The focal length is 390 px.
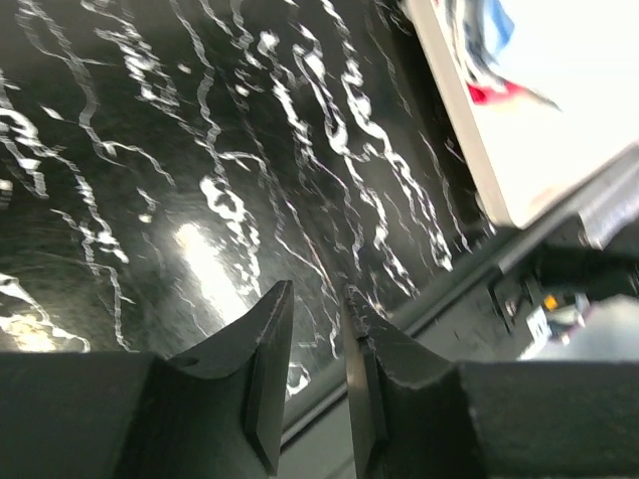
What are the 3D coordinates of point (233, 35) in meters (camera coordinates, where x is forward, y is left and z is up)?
(0.338, 0.074, 0.176)

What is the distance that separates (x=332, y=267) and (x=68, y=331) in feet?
0.719

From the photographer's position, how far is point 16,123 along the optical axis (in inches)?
10.57

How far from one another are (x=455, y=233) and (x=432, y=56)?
19.2 cm

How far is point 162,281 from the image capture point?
0.308m

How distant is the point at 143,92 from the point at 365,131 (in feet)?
0.674

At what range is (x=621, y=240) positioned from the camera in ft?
1.400

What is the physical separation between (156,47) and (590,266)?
0.486 m

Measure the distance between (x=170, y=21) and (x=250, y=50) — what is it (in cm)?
6.7

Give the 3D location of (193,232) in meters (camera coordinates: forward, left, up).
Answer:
(0.320, 0.102, 0.005)

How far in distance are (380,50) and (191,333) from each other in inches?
13.10

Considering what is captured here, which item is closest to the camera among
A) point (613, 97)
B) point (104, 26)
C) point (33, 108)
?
point (33, 108)

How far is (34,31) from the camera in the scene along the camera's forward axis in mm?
274

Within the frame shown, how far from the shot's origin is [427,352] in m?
0.082

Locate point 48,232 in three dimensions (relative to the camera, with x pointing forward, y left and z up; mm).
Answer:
(275, 191, 5)

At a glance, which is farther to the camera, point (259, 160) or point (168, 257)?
point (259, 160)

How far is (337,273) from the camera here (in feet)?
1.241

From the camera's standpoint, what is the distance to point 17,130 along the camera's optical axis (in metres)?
0.269

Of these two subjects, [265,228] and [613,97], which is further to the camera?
[613,97]

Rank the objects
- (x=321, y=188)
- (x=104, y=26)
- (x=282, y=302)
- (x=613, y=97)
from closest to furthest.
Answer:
1. (x=282, y=302)
2. (x=104, y=26)
3. (x=321, y=188)
4. (x=613, y=97)

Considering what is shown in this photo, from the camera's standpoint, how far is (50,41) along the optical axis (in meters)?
0.279

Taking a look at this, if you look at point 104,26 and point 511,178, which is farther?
point 511,178

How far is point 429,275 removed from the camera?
0.430 m
